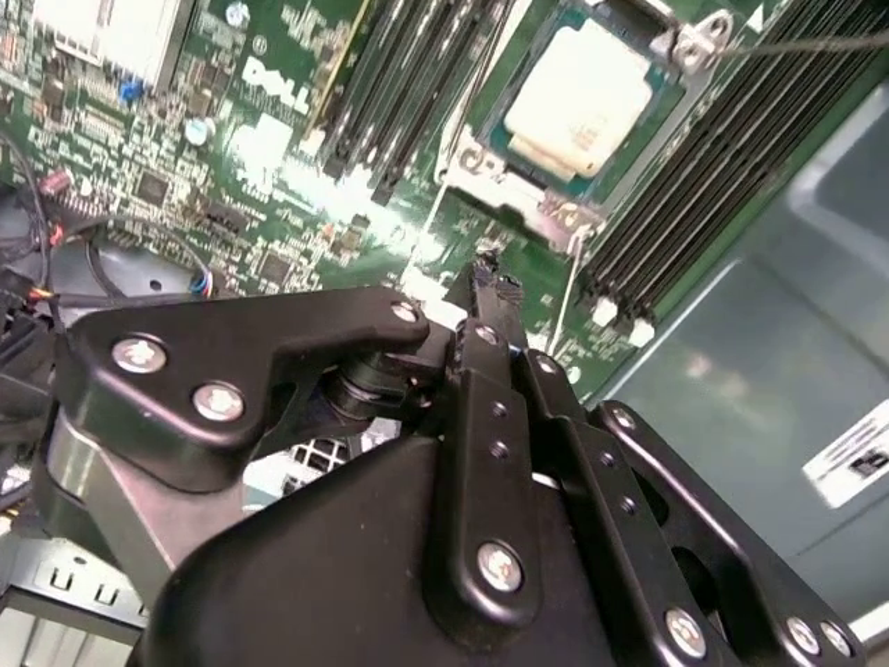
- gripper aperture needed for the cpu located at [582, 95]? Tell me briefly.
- The estimated width of the cpu located at [582, 95] is 4.2 cm.
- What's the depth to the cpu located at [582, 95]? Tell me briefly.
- The distance between the lens and the cpu located at [582, 95] is 19.6 cm.
